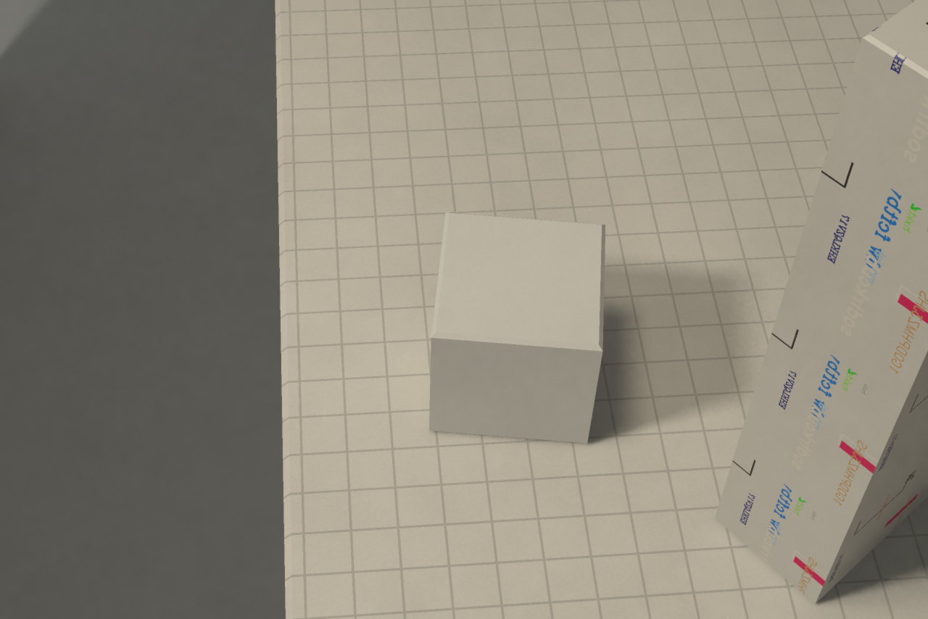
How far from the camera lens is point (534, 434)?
1.403ft

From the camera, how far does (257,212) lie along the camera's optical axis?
1.531m

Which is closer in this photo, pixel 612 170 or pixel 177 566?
pixel 612 170

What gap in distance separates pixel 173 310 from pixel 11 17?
0.491 m

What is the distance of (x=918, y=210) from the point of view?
29.4 centimetres

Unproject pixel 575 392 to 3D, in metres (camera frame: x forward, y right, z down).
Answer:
(0.411, 0.031, 0.023)

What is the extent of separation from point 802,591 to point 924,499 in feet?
0.160

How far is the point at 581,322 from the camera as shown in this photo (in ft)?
1.313

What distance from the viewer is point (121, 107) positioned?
5.323 ft

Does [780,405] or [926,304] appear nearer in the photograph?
[926,304]

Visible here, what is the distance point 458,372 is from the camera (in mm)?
407

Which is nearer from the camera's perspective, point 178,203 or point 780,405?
point 780,405

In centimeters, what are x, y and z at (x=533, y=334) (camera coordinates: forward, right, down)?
(39.7, 1.8, 0.7)

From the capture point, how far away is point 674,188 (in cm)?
49.6

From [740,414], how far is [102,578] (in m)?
0.929

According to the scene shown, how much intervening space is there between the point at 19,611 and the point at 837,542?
998 mm

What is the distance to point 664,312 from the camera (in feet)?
1.517
